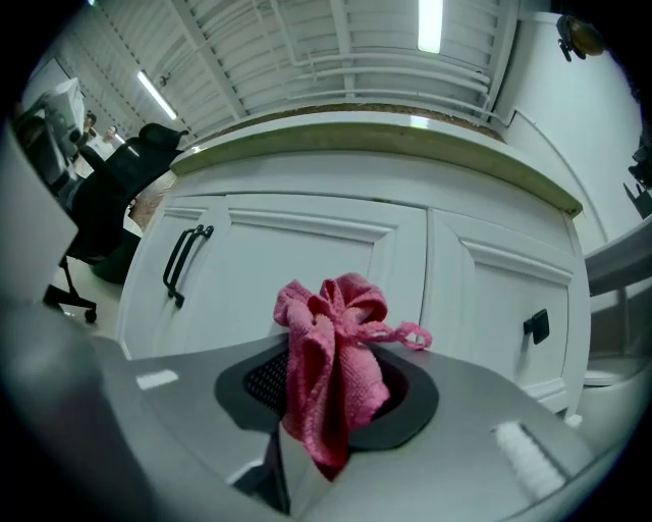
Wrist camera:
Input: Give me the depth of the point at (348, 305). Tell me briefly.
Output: Approximately 9.8 centimetres.
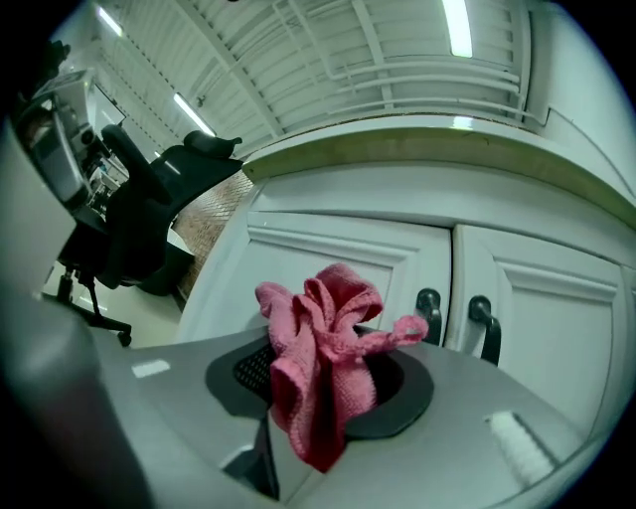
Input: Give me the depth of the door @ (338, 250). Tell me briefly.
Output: Approximately 14.5 centimetres.
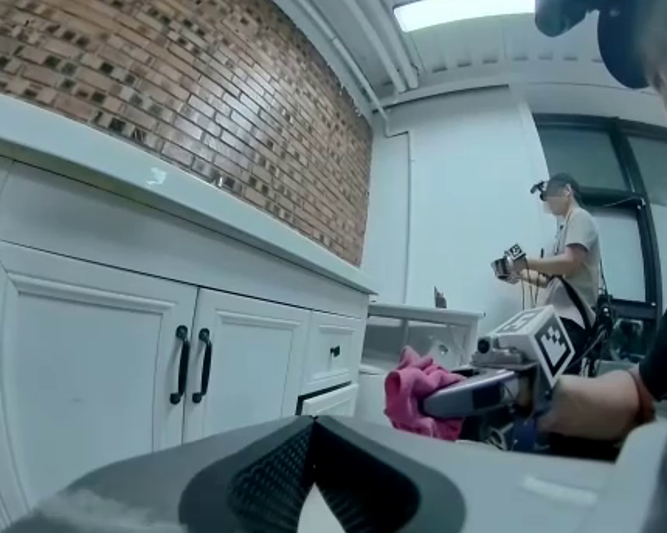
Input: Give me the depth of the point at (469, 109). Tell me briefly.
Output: Approximately 186.4 centimetres.
